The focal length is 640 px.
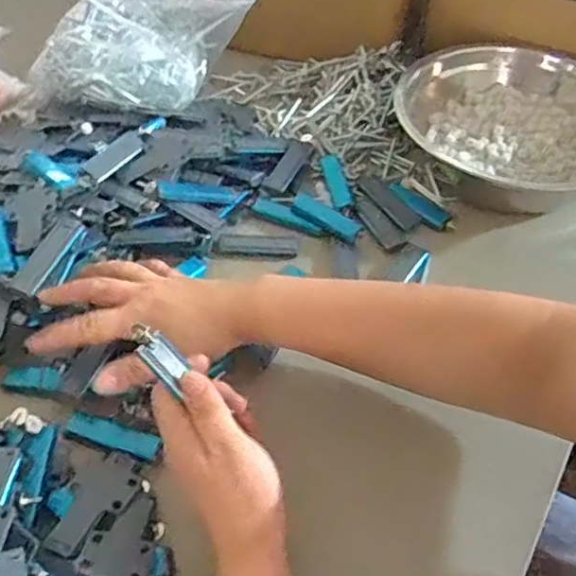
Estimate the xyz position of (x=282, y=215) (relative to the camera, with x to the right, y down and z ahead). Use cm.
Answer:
(-0.5, -7.1, 62.3)

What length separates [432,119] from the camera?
70.3cm

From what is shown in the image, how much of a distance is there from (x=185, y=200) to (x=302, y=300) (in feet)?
0.703

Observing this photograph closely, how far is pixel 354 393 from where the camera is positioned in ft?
1.656

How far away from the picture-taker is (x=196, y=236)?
1.929ft

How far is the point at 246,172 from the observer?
65.1 centimetres

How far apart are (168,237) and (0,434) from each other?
23.1 centimetres

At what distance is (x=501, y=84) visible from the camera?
0.722 metres

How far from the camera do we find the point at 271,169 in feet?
2.149

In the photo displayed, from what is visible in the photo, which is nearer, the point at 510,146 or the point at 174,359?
the point at 174,359

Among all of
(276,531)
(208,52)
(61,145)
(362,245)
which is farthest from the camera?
(208,52)

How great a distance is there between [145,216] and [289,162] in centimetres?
17.0

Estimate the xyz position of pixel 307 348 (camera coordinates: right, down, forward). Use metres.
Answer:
(0.014, 0.043, 0.454)

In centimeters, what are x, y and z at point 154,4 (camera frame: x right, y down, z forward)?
(-15.3, -32.6, 73.9)

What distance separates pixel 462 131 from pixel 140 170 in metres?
0.349

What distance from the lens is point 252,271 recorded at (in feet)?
1.935

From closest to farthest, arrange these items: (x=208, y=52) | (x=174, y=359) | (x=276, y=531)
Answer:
(x=276, y=531)
(x=174, y=359)
(x=208, y=52)

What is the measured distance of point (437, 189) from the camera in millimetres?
649

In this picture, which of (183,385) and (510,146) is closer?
(183,385)

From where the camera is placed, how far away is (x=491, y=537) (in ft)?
1.461

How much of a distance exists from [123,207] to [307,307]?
0.785 feet

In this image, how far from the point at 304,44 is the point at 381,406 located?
19.52 inches
